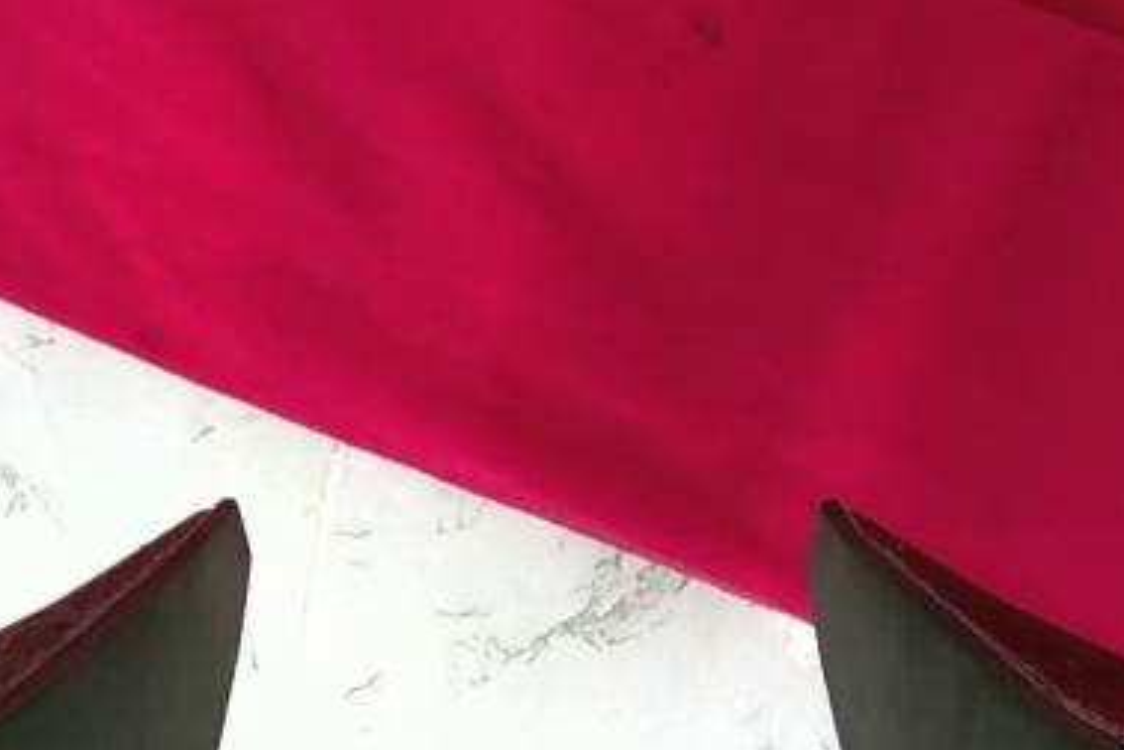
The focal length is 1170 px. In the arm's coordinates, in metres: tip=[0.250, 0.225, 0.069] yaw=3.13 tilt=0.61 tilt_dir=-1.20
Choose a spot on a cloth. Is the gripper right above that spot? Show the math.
Cloth: pixel (685, 105)
Going straight down, the gripper lands at: (606, 405)
Offset right in the image ≈ 0.012 m
Offset up in the image ≈ 0.050 m
Image right, in the arm's axes = (cos(yaw), sin(yaw)) = (cos(3.13), sin(3.13)) = (-1.000, 0.012)
Image up, in the arm's axes = (-sin(yaw), cos(yaw)) = (-0.012, -1.000)
Move = offset right × image right + offset up × image up = 0.012 × (-1.000, 0.012) + 0.050 × (-0.012, -1.000) = (-0.013, -0.050) m
New position = tip + move = (0.250, 0.225) + (-0.013, -0.050) = (0.237, 0.175) m
Length of the move = √((-0.013)² + (-0.050)²) = 0.052 m
Lined up (within 0.02 m)? 0.052 ≥ 0.02, so no
